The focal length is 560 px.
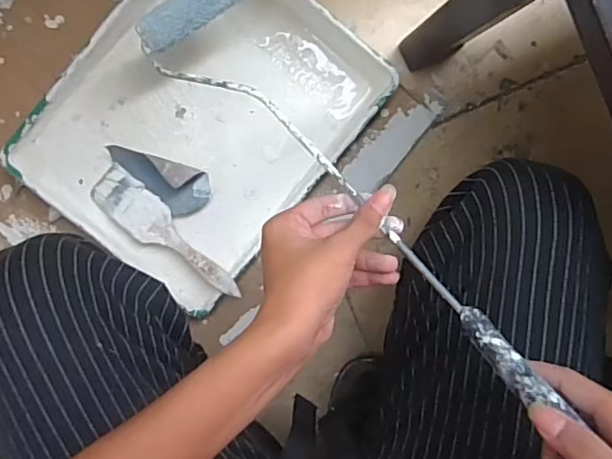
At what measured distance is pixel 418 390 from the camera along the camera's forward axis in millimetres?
436

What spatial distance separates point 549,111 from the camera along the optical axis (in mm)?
706

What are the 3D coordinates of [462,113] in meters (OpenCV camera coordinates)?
(0.196, -0.145, 0.704)

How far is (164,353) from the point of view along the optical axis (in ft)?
1.348

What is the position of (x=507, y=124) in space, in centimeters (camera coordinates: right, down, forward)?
(25.2, -13.1, 70.2)

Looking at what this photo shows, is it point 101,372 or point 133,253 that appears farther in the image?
point 133,253

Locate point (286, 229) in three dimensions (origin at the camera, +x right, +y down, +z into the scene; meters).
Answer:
(-0.013, 0.000, 0.393)

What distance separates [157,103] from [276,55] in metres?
0.152

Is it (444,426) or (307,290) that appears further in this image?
(444,426)

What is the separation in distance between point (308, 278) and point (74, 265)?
160mm

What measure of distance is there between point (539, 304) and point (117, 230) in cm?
44.3

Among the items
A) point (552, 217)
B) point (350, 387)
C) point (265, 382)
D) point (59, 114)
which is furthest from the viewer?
point (350, 387)

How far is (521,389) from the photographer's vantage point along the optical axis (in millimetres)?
328

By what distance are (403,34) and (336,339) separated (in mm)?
389

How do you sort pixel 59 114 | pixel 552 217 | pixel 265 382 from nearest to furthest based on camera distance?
pixel 265 382
pixel 552 217
pixel 59 114

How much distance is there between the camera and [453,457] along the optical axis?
0.414m

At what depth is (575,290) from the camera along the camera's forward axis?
399mm

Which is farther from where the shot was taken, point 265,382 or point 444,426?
point 444,426

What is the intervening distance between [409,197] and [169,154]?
293 millimetres

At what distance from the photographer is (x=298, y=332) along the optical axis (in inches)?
13.88

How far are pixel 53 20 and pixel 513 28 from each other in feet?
1.798

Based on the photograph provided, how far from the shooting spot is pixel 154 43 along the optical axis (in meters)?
0.533

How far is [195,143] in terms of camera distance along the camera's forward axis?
0.642m
